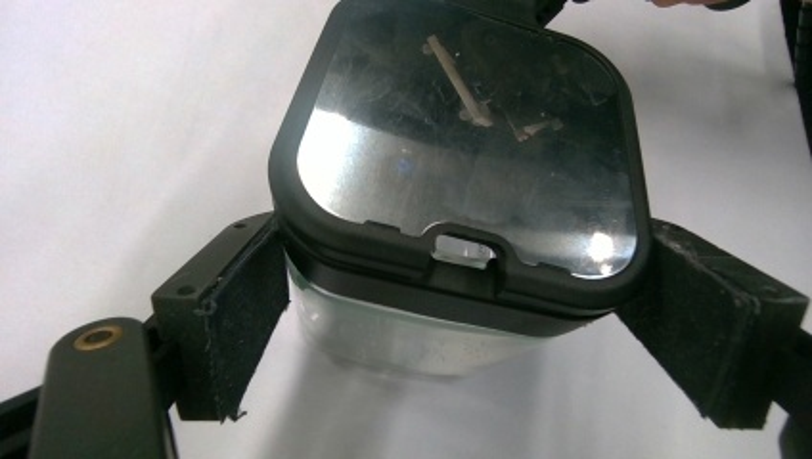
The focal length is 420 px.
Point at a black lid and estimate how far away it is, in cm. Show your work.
Pixel: (454, 153)
Opposite edges: (290, 112), (645, 195)
Span in pixels = sqrt((645 - 290)^2 + (195 - 112)^2) = 365 px
True span: about 7.1 cm
Depth = focal length * true span / span in pixels = 420 * 7.1 / 365 = 8.2 cm
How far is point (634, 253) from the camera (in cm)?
7.6
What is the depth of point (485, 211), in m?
0.07
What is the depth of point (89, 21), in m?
0.19
